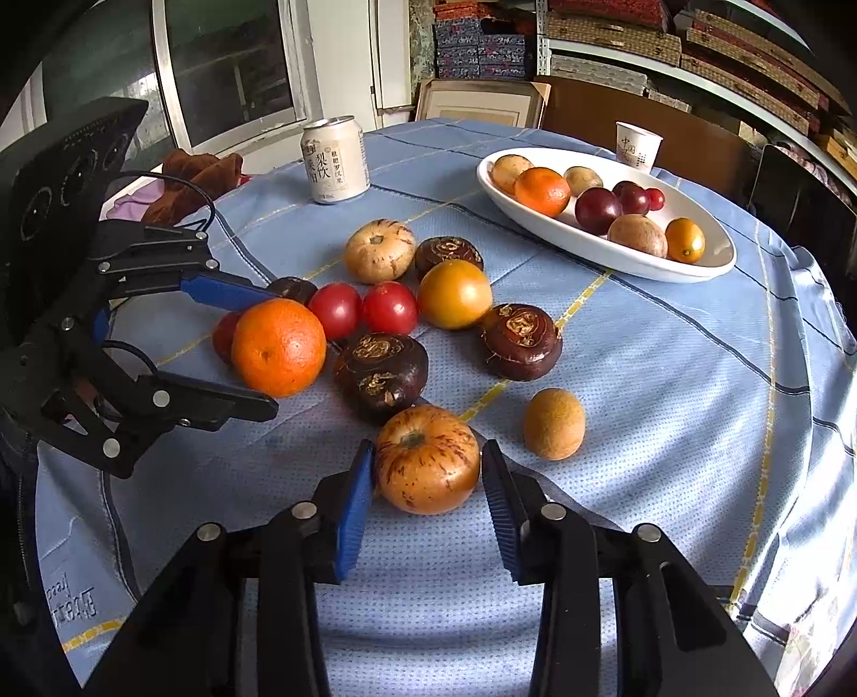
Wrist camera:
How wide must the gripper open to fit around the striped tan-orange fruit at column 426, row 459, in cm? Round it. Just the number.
4
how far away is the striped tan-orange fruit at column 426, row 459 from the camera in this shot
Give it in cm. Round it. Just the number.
10
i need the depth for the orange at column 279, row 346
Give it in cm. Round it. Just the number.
13
